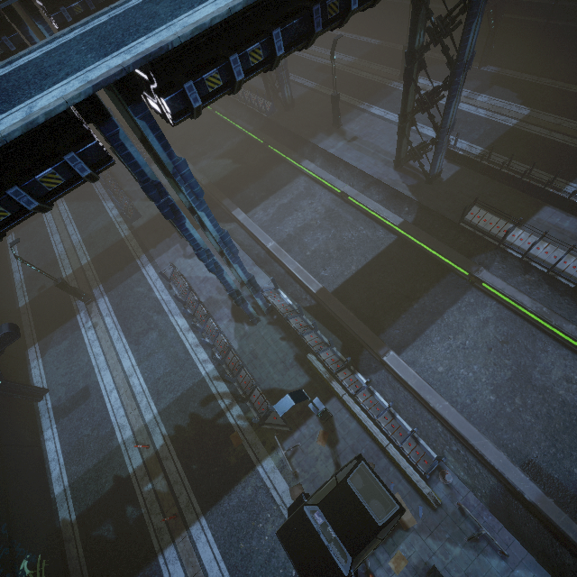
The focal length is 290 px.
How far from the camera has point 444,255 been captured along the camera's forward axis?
627 inches

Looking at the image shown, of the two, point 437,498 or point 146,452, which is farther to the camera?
point 146,452

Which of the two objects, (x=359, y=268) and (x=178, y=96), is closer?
(x=178, y=96)

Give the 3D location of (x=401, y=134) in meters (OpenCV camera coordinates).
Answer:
(6.84, -9.30, 17.45)

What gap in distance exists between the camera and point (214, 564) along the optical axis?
11117mm

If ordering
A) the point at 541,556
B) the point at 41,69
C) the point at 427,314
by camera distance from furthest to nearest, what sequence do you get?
the point at 427,314
the point at 541,556
the point at 41,69

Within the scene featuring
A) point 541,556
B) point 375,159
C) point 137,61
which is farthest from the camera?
point 375,159

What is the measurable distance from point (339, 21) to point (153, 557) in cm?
2017

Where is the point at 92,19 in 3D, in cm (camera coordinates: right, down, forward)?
(-547, -751, 805)

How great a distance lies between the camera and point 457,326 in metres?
14.6

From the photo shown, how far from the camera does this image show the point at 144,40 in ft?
20.0

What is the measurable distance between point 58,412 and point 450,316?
21.7 metres

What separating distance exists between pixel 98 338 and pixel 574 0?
35585mm

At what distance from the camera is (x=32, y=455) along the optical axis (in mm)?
14258

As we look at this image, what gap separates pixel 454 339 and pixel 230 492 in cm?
1252

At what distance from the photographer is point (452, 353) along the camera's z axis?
14.0 meters

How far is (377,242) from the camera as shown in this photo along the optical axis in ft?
59.6

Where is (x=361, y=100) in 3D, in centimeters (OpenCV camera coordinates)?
(612, -1584, 2431)

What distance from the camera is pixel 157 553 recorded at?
11695 millimetres

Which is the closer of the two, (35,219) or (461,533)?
(461,533)

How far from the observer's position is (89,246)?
22422mm

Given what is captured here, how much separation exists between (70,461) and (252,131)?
26844 mm

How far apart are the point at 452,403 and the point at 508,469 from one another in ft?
9.31
